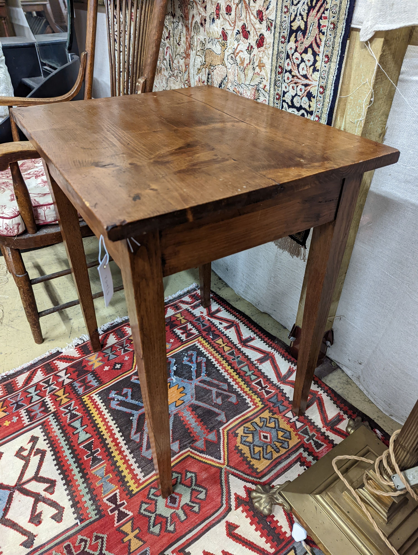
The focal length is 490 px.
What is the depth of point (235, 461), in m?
1.14
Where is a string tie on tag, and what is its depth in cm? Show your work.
Position in the image: (105, 251)
Edges: (101, 235), (105, 267)
Size in pixels = sqrt((105 - 101)**2 + (267 - 235)**2) = 32 px
True size ~ 4.9 cm
Depth = focal length * true size / size in pixels = 490 * 4.9 / 32 = 75.0 cm
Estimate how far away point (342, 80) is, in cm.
103.4
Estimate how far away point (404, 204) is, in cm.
105.8
